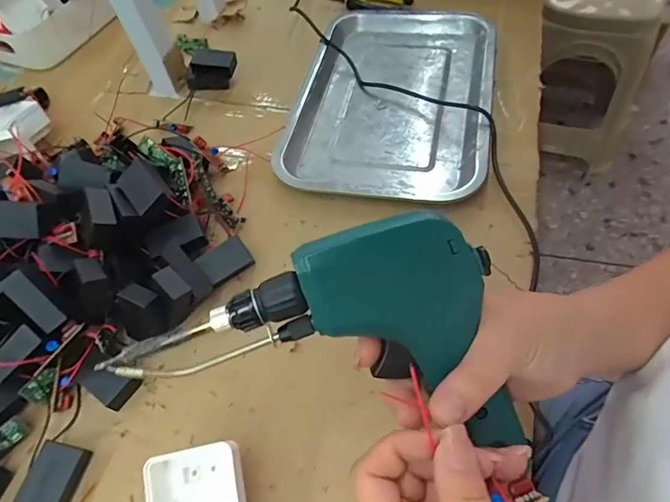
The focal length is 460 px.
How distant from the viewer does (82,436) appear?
0.36 m

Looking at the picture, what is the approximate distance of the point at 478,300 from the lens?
239 mm

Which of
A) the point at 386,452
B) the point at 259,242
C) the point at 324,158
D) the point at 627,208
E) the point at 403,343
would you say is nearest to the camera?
the point at 386,452

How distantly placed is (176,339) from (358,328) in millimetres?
88

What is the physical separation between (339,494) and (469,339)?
0.15 meters

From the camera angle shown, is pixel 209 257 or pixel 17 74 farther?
pixel 17 74

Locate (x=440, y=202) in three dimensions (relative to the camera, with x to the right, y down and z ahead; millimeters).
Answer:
(96, -45, 415)

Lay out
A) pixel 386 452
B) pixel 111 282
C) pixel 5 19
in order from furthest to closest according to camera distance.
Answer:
pixel 5 19 > pixel 111 282 > pixel 386 452

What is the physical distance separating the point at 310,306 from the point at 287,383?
6.11 inches

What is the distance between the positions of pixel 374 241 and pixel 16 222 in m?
0.32

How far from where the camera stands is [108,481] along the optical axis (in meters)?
0.34

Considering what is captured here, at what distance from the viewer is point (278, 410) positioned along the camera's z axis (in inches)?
13.77

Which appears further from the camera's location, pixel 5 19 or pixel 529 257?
pixel 5 19

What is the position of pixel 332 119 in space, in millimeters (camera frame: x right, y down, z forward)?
(-2, -149, 515)

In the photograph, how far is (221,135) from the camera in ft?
1.71

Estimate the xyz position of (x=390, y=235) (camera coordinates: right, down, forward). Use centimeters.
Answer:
(2.7, -0.7, 21.9)

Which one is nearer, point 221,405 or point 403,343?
point 403,343

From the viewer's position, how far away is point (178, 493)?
309mm

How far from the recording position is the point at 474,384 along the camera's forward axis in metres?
0.22

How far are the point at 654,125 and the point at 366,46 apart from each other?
149.9 cm

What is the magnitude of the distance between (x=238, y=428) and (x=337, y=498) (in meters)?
0.09

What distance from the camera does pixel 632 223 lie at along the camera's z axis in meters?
1.36

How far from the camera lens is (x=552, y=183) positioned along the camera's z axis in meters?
1.53
